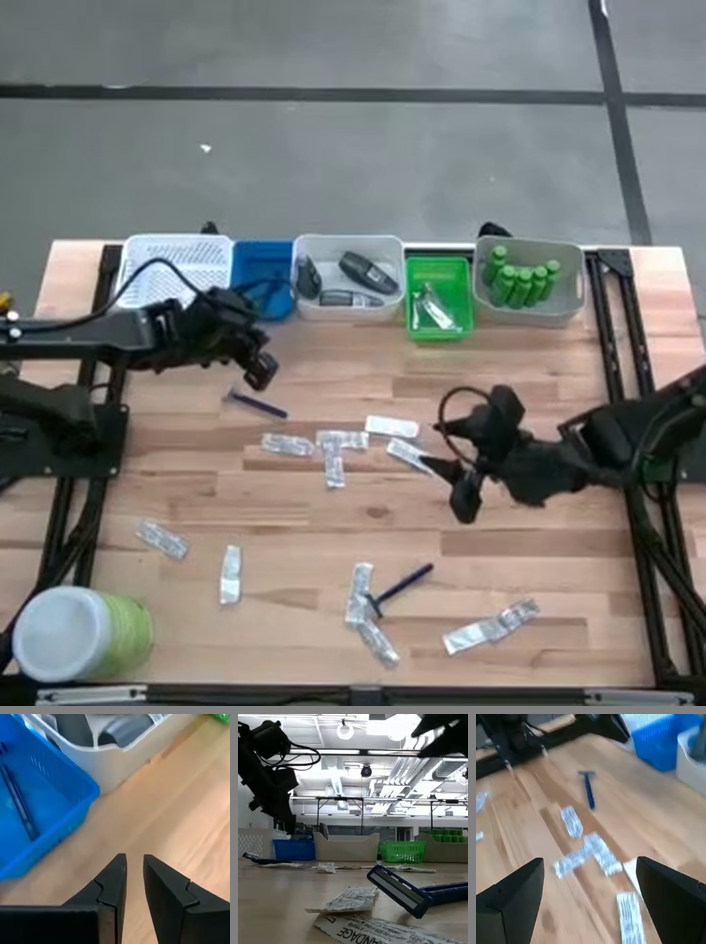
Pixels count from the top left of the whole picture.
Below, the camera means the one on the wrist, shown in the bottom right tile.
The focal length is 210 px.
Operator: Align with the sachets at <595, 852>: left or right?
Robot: right
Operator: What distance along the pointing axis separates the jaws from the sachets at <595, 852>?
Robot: about 21.3 cm
